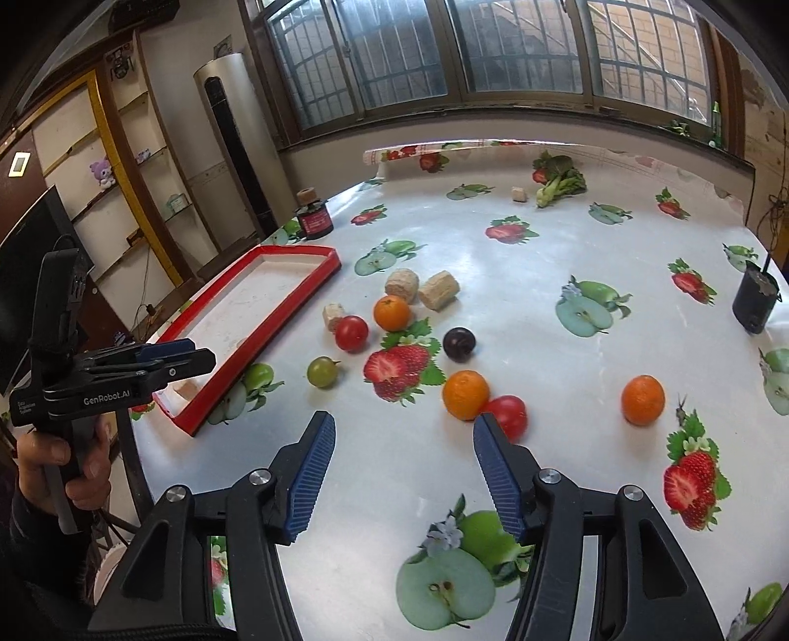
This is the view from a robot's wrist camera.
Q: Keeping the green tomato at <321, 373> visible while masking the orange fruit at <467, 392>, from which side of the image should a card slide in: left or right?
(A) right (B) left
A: A
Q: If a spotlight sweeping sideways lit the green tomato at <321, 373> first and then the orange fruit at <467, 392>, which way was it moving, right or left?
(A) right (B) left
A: A
